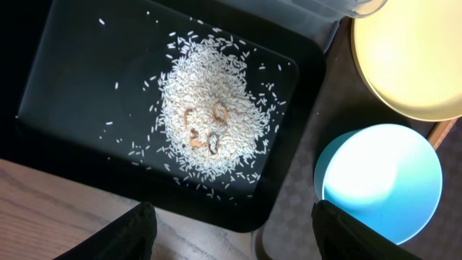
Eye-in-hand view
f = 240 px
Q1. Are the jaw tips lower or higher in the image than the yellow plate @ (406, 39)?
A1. lower

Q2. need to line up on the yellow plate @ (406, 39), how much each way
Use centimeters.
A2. right by 18.7, then up by 5.0

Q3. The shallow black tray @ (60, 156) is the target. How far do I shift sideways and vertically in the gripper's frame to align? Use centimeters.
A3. left by 16.8, then down by 5.1

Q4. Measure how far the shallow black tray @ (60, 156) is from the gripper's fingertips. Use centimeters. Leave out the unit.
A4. 21.3

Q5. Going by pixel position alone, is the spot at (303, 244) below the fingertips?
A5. yes

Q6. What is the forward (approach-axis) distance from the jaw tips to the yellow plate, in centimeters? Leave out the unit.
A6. 19.7

